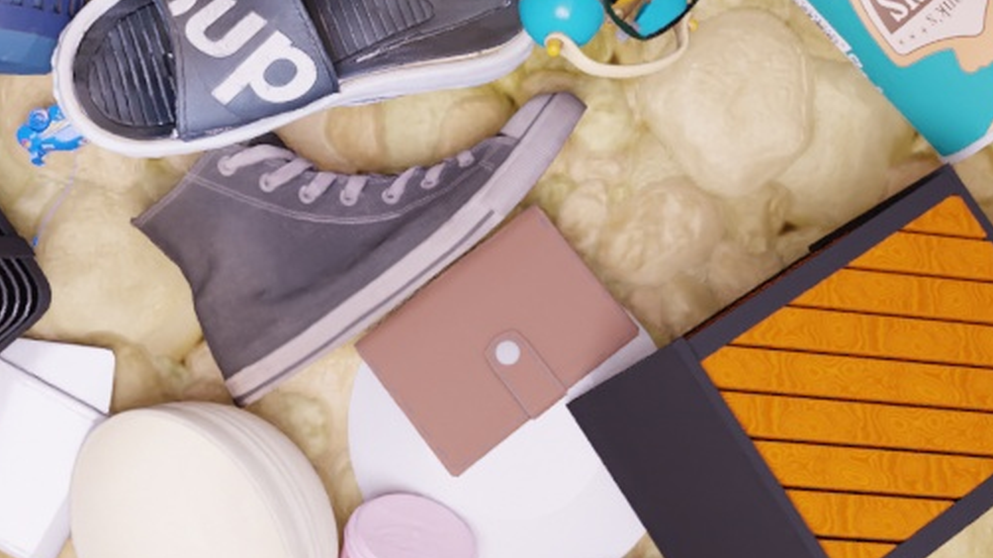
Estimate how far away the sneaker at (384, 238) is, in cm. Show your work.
Edge pixels: (202, 336), (583, 102)
Physical span parallel to the image plane: about 23.0 cm
Apparent span = sqrt((583 - 202)^2 + (336 - 102)^2) = 447 px
Focal length: about 1820 px
Distance from the camera = focal length * physical span / apparent span = 1820 * 23.0 / 447 = 93.6 cm
